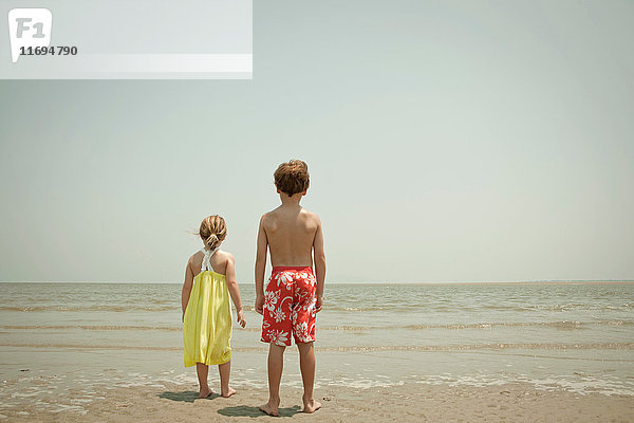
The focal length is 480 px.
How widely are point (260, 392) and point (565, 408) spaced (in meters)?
2.85

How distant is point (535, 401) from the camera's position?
14.8 feet

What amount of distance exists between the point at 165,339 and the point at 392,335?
449 centimetres

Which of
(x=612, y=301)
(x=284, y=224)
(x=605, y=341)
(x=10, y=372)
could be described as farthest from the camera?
(x=612, y=301)

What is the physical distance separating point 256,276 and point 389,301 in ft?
62.7

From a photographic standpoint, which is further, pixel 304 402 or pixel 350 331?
pixel 350 331

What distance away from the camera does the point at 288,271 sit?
3912mm

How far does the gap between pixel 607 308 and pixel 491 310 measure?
495 centimetres

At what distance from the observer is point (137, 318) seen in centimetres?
1329

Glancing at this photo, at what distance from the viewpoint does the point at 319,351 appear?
7.71 meters

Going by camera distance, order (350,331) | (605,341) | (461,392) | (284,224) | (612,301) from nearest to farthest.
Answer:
(284,224), (461,392), (605,341), (350,331), (612,301)

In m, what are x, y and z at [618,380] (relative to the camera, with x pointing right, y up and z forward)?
(3.50, -1.95, 5.52)

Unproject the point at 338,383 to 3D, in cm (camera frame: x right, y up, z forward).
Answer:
(24, -192, 533)

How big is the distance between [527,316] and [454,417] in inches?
455

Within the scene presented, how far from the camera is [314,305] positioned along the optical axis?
3.97 m

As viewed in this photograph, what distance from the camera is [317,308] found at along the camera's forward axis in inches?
158

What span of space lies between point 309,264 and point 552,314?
44.3 ft

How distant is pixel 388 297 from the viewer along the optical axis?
27.5 m

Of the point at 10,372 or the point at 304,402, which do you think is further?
the point at 10,372

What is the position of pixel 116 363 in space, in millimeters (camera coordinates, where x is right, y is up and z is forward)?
(-2730, -2067, 6496)

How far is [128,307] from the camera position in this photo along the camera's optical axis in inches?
700

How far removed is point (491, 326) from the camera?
11.5 metres

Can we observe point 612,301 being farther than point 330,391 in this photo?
Yes
